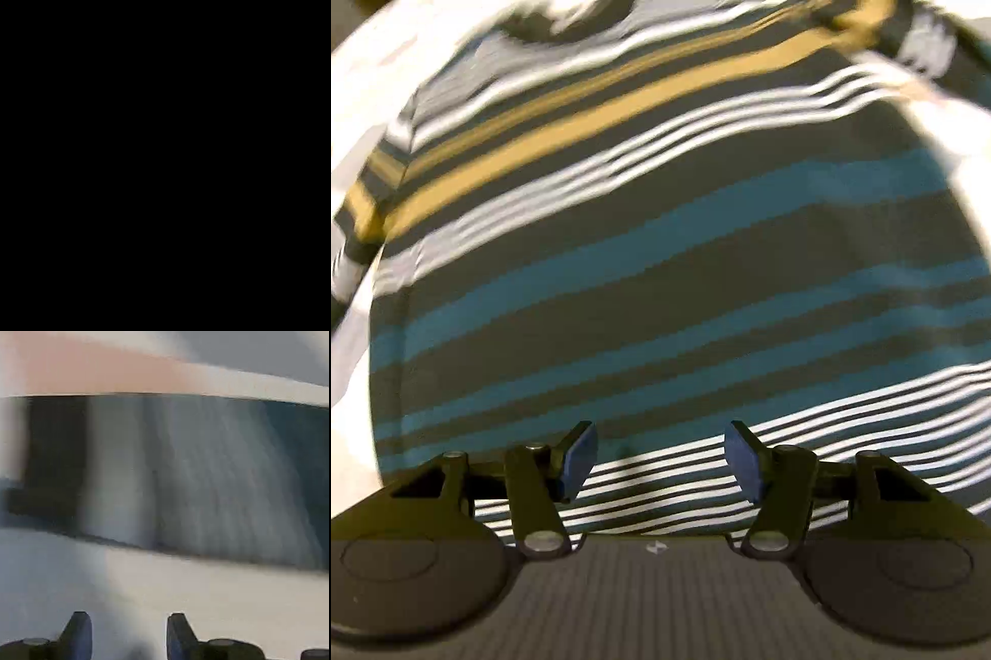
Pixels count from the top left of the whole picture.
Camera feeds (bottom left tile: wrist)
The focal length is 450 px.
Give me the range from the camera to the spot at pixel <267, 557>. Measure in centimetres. 21.8
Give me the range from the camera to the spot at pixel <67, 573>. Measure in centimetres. 19.3
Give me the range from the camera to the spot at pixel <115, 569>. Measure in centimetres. 19.9
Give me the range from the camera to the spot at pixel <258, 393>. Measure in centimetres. 28.5
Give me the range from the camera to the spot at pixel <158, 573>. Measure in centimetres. 20.3
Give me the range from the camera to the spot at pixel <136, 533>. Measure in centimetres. 21.0
